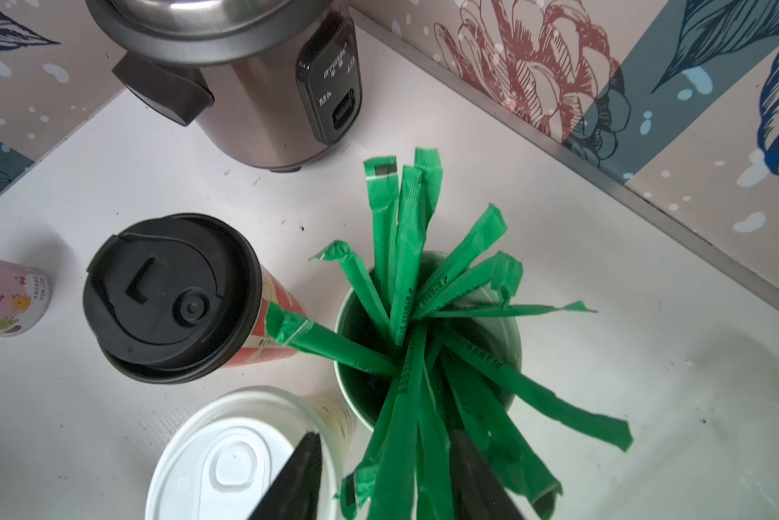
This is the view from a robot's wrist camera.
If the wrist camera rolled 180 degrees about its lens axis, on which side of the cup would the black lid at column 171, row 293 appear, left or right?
right

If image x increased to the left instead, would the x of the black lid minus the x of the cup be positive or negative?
positive

